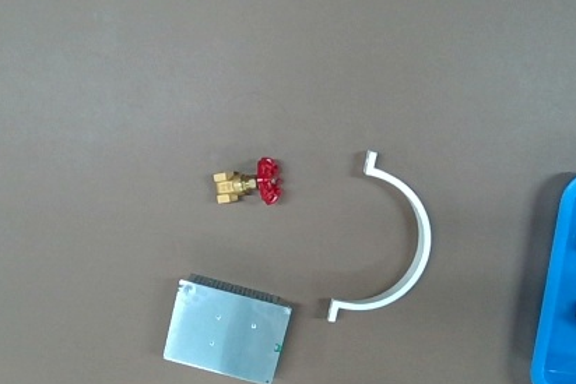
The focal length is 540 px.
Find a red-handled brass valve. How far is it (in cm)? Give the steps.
Position in the image: (234, 185)
Opposite edges: (215, 186), (280, 179)
Apparent size = sqrt((280 - 215)**2 + (186 - 179)**2) = 65 px
Physical size ~ 7.3 cm
Depth = focal length * physical size / apparent size = 540 * 7.3 / 65 = 60.6 cm
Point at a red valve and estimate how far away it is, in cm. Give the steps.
Position in the image: (269, 168)
Opposite edges: (268, 158), (268, 204)
Apparent size = 204 - 158 = 46 px
Physical size ~ 5.0 cm
Depth = focal length * physical size / apparent size = 540 * 5.0 / 46 = 58.7 cm
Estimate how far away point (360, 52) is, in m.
0.59
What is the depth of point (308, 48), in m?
0.60
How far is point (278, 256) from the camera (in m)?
0.64
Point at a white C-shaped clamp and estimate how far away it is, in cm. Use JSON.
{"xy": [393, 293], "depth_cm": 60.8}
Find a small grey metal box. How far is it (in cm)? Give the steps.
Position in the image: (228, 328)
Opposite edges: (172, 314), (283, 344)
Apparent size = sqrt((283 - 172)**2 + (344 - 314)**2) = 115 px
Physical size ~ 13.0 cm
Depth = focal length * physical size / apparent size = 540 * 13.0 / 115 = 61.0 cm
